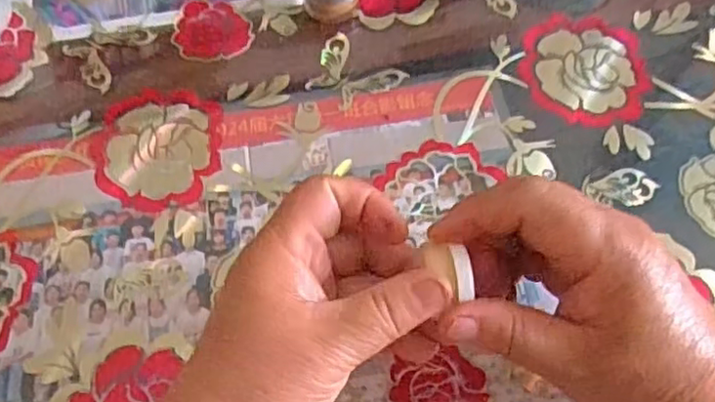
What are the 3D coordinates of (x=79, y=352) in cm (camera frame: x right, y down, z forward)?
(-13.2, 7.2, 30.1)

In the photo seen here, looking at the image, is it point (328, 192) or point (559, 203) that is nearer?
point (559, 203)

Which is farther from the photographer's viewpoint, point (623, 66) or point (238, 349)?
point (623, 66)

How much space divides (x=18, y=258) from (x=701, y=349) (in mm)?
308

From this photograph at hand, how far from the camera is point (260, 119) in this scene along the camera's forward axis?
0.372m

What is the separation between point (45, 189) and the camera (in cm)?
34.7

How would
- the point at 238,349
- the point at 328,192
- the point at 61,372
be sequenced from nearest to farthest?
the point at 238,349 → the point at 328,192 → the point at 61,372

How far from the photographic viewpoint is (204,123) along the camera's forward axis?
0.369 meters

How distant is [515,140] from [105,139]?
226mm

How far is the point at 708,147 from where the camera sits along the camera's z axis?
1.191ft

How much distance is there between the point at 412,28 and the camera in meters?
0.406

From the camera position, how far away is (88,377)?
0.968ft

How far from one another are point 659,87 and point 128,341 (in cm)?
31.9

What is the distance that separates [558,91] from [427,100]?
0.245ft

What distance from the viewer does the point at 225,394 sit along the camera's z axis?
8.44 inches

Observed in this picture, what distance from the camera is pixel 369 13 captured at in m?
0.413

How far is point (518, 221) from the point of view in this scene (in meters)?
0.232

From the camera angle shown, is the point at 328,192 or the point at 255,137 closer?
the point at 328,192

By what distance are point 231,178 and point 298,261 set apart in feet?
0.426

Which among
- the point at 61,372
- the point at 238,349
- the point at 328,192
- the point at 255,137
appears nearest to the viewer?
the point at 238,349

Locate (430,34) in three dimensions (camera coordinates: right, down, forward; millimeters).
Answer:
(43, -99, 404)

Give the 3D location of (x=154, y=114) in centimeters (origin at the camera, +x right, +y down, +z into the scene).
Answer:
(-11.5, -4.8, 37.1)

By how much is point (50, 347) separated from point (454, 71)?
0.264 metres
